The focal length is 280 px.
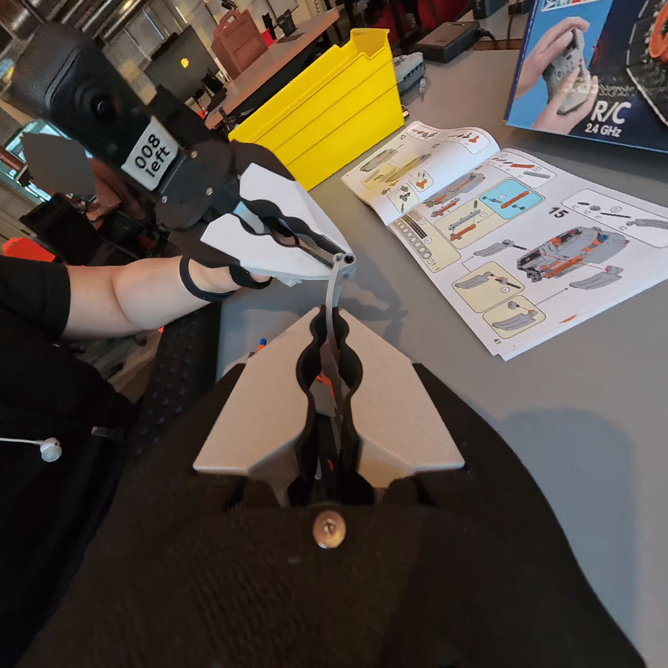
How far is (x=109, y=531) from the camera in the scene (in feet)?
0.176

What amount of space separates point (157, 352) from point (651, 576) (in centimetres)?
44.0

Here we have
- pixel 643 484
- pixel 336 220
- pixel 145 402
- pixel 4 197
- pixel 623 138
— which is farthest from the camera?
pixel 4 197

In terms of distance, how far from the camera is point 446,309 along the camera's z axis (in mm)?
205

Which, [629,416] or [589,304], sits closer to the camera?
[629,416]

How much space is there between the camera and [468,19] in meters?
0.504

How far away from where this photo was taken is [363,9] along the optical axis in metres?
3.640

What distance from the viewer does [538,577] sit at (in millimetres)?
44

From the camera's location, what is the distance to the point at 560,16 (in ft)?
0.620

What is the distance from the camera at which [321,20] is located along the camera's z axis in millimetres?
1239

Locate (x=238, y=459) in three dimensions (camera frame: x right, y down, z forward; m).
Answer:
(-0.022, 0.030, 0.066)

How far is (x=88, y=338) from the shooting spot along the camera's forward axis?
37.5 cm

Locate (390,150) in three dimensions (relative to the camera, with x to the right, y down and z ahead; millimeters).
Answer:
(77, -251, 384)

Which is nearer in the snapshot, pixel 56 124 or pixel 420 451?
pixel 420 451

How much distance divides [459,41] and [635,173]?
424mm

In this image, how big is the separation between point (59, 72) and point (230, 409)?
0.183 metres

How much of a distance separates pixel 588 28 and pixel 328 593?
312mm

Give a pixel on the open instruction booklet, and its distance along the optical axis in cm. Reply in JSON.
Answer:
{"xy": [506, 231], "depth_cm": 21.2}
